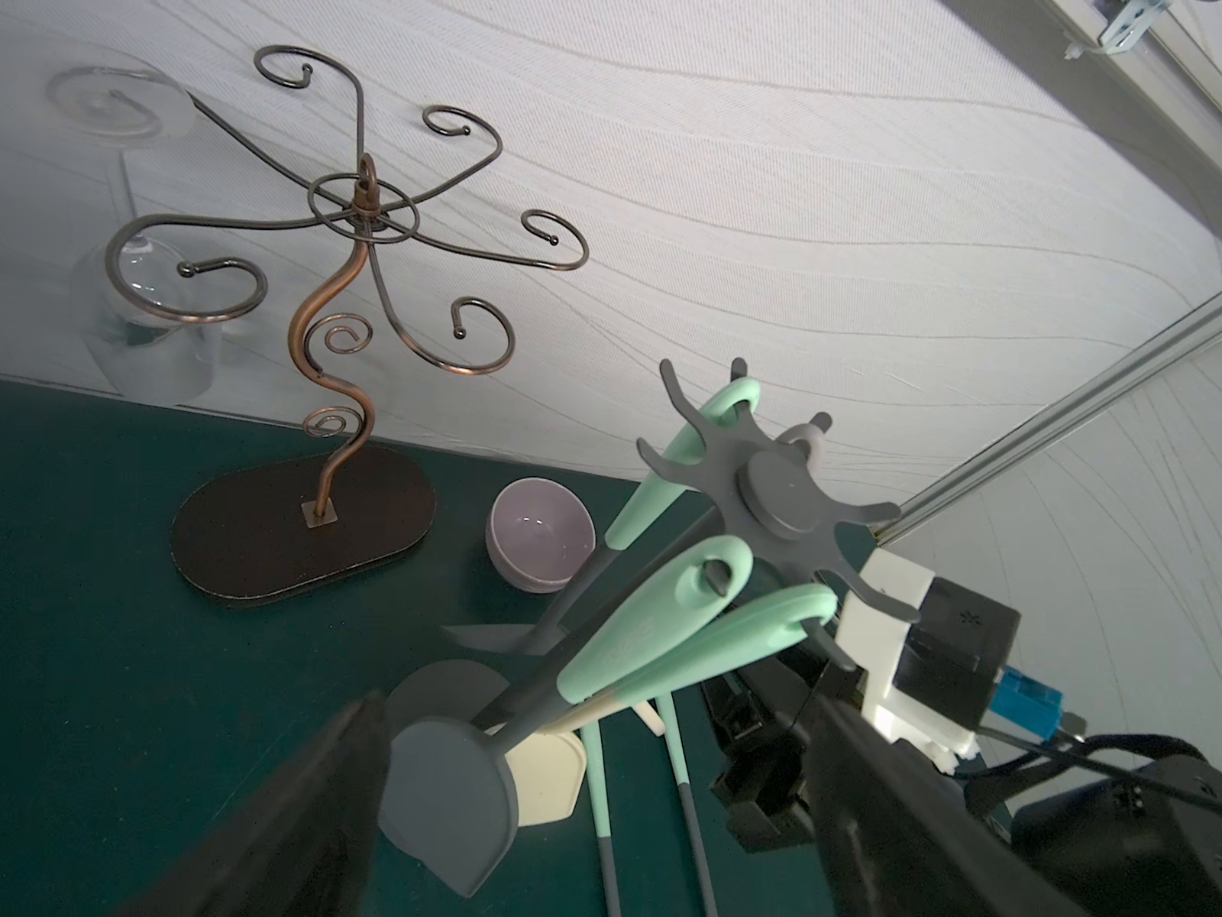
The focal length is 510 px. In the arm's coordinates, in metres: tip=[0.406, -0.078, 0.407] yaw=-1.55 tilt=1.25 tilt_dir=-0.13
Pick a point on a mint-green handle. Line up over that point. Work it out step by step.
Mint-green handle: at (674, 603)
Going straight down, the gripper lands at: (356, 895)
Error right in the picture ≈ 0.048 m
Error up in the picture ≈ 0.054 m
Picture right, in the arm's axes = (cos(yaw), sin(yaw)) = (cos(-1.55), sin(-1.55)) = (0.021, -1.000)
Picture up, in the arm's axes = (-sin(yaw), cos(yaw)) = (1.000, 0.021)
Move = error right × picture right + error up × picture up = 0.048 × (0.021, -1.000) + 0.054 × (1.000, 0.021) = (0.055, -0.047) m
Target = tip + move = (0.406, -0.078) + (0.055, -0.047) = (0.461, -0.125) m
Distance to move = √(0.055² + (-0.047)²) = 0.072 m
Lined up to begin with (within 0.02 m)? 0.072 ≥ 0.02, so no
